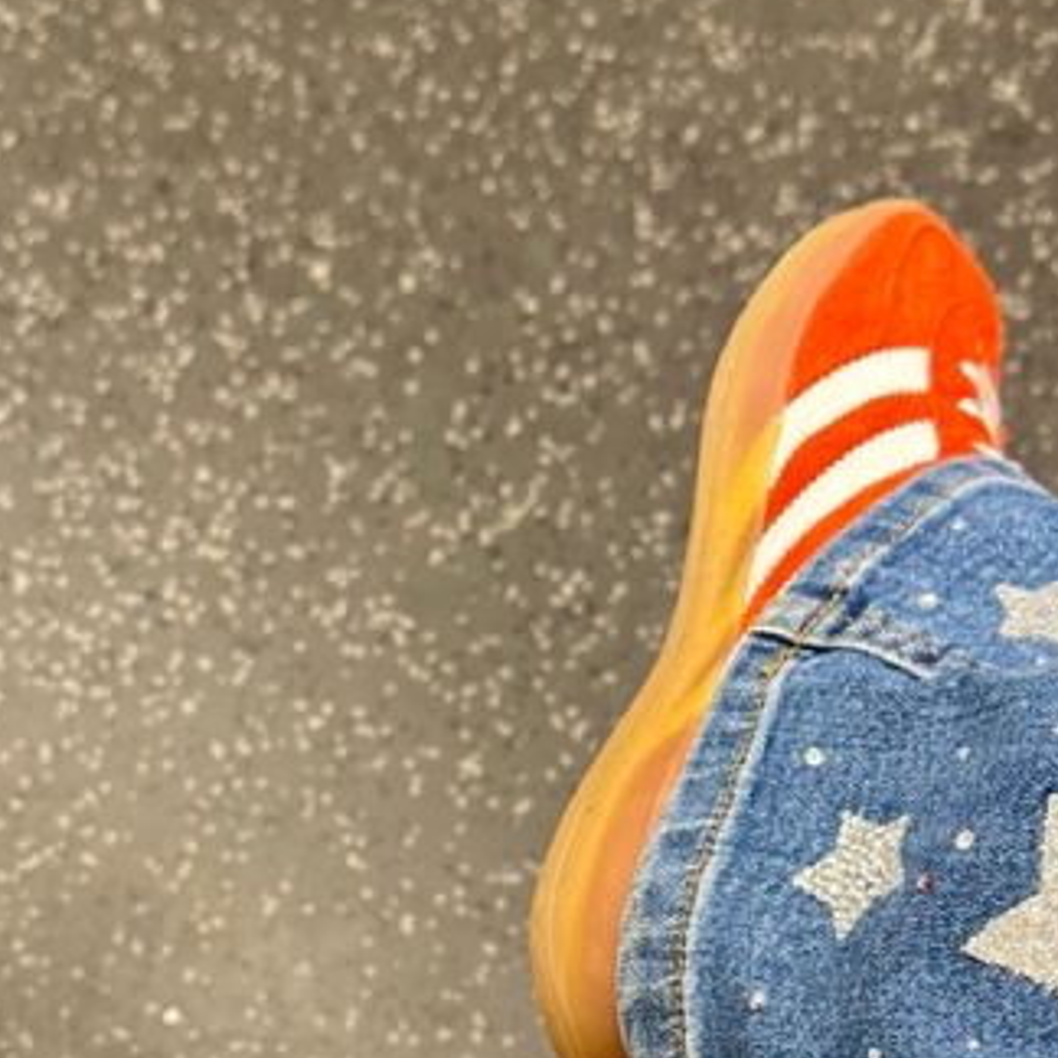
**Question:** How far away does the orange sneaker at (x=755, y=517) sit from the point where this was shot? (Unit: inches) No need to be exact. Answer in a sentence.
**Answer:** The picture puts the orange sneaker at (x=755, y=517) at a depth of 38 inches.

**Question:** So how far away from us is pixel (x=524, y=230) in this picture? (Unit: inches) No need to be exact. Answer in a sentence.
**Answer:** Measured from the camera, pixel (x=524, y=230) is 46 inches away.

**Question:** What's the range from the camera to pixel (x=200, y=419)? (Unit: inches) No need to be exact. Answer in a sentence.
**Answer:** From the lens, pixel (x=200, y=419) is about 46 inches away.

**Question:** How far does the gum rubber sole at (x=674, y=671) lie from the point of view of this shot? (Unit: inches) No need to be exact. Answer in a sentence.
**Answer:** In camera coordinates, the gum rubber sole at (x=674, y=671) has a depth of 38 inches.

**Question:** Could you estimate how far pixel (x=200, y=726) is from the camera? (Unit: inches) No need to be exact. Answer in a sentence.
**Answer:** Seen from the camera, pixel (x=200, y=726) lies at a depth of 44 inches.

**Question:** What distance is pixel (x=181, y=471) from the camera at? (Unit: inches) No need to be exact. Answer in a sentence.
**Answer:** The depth of pixel (x=181, y=471) is 45 inches.

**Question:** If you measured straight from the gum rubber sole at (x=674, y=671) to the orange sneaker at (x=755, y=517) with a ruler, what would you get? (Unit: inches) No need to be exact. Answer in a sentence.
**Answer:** The distance separating the gum rubber sole at (x=674, y=671) and the orange sneaker at (x=755, y=517) is roughly 2 inches.

